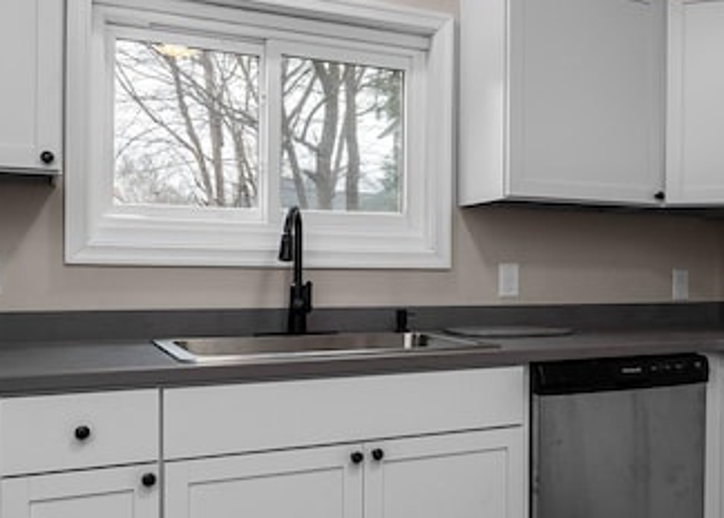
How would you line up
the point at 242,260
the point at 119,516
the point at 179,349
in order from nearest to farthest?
the point at 119,516, the point at 179,349, the point at 242,260

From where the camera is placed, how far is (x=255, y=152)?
2.72 m

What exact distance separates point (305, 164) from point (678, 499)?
1.57 m

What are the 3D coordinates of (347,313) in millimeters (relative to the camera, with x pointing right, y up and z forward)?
(-38, -176, 2669)

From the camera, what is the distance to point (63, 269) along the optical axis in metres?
2.44

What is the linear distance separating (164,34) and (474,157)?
1.02 meters

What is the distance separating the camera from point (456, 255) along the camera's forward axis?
9.32 feet

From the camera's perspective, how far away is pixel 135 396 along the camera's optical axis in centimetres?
186

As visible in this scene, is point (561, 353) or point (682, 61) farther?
point (682, 61)

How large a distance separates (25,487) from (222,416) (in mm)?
401

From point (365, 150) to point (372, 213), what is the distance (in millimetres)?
213

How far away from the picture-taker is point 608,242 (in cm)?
306

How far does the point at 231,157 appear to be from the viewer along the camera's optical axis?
270 centimetres

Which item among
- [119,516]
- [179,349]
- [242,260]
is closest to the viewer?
[119,516]

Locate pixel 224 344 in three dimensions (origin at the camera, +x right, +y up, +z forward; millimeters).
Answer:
(-392, -255, 2514)

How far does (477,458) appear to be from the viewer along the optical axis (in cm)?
212

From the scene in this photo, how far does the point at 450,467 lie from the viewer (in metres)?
2.10

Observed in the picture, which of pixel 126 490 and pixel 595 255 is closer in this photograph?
pixel 126 490

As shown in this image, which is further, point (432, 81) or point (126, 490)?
point (432, 81)

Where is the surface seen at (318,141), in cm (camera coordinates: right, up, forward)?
(-13, 38, 278)

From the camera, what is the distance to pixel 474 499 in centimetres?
212

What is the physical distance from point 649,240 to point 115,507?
2.17m

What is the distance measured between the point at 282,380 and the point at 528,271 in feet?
4.17
